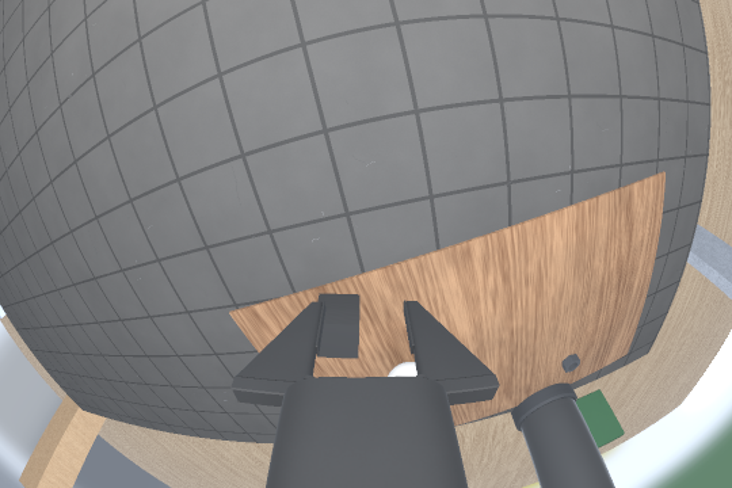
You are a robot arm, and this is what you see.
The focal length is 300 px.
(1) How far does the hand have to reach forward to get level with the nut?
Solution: roughly 2.3 inches
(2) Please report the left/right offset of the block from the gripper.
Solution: 0.6 inches to the left
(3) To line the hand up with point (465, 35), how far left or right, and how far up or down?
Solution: 2.3 inches to the right, then 5.2 inches up
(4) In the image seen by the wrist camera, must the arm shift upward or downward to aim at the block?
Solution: down
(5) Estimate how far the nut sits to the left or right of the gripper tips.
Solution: 8.8 inches to the right
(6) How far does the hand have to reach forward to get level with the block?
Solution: roughly 1.4 inches
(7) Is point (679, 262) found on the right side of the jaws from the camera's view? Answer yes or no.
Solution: yes
